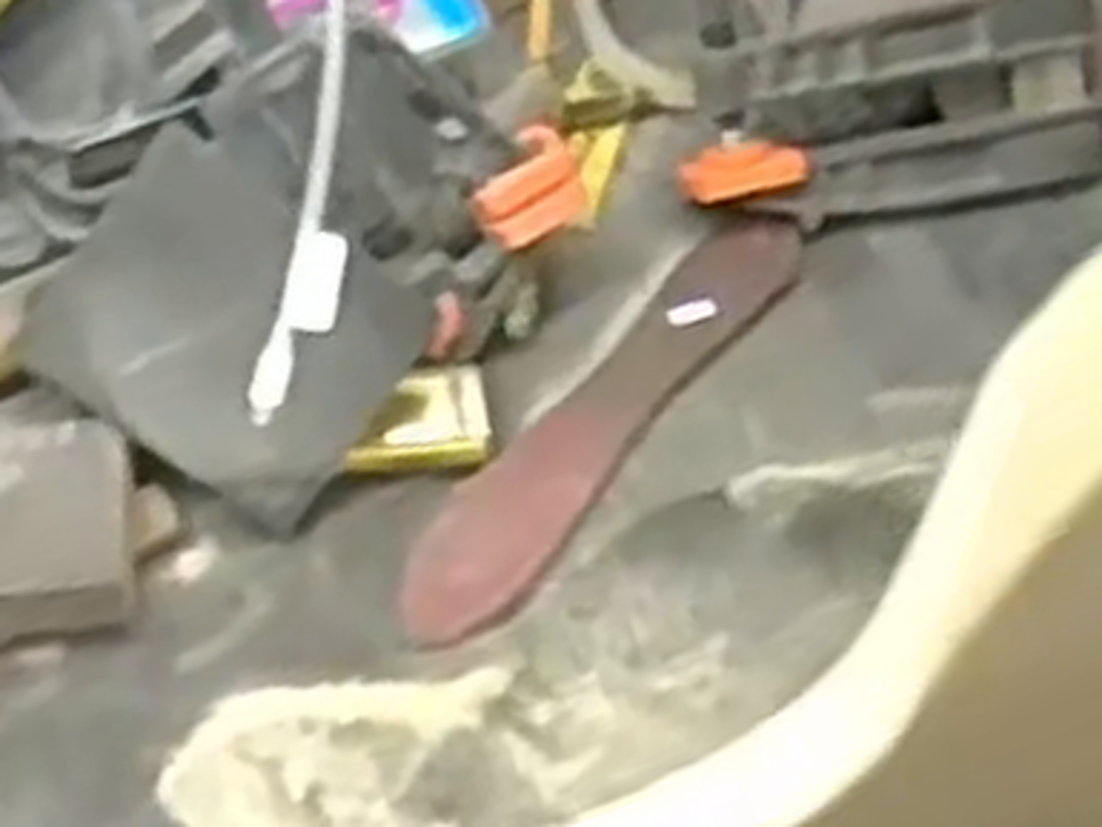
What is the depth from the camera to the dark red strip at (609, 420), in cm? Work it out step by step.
Edge pixels: (773, 218), (412, 642)
Real span parallel to the image plane ≈ 20.9 cm
Span in pixels = √((773 - 412)² + (642 - 218)²) = 557 px
Focal length ≈ 2290 px
Distance from the camera = focal length · real span / span in pixels = 2290 · 20.9 / 557 = 85.9 cm
